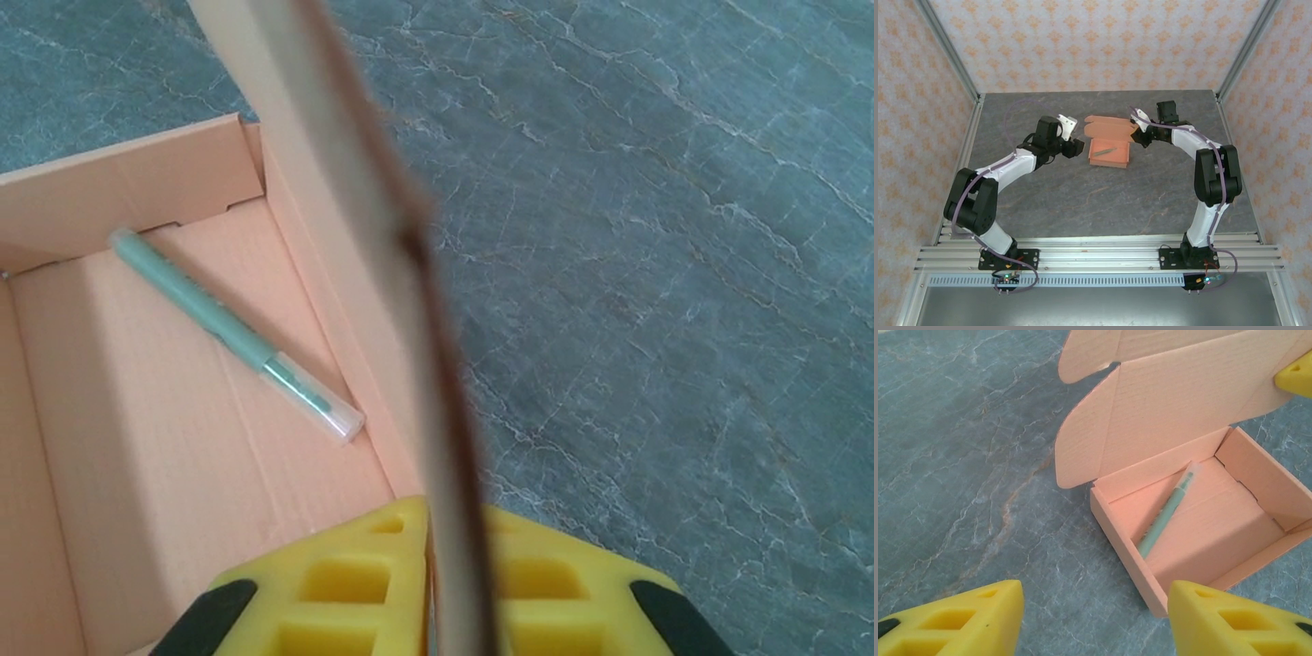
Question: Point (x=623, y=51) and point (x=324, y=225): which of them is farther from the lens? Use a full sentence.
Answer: Between point (x=623, y=51) and point (x=324, y=225), the greater distance from the camera belongs to point (x=623, y=51).

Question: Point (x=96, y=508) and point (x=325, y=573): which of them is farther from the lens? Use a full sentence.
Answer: Between point (x=96, y=508) and point (x=325, y=573), the greater distance from the camera belongs to point (x=96, y=508).

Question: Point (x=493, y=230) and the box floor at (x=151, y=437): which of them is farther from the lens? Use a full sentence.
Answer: Between point (x=493, y=230) and the box floor at (x=151, y=437), the greater distance from the camera belongs to point (x=493, y=230).

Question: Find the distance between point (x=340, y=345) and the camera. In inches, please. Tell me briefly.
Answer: Measured from the camera, point (x=340, y=345) is 7.7 inches away.

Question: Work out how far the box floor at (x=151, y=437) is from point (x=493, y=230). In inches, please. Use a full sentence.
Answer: The distance from the box floor at (x=151, y=437) to point (x=493, y=230) is 5.9 inches.

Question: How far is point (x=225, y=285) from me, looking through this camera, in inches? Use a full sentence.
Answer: Seen from the camera, point (x=225, y=285) lies at a depth of 8.1 inches.

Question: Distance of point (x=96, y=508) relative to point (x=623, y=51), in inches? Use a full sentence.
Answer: The actual distance between point (x=623, y=51) and point (x=96, y=508) is close to 11.6 inches.

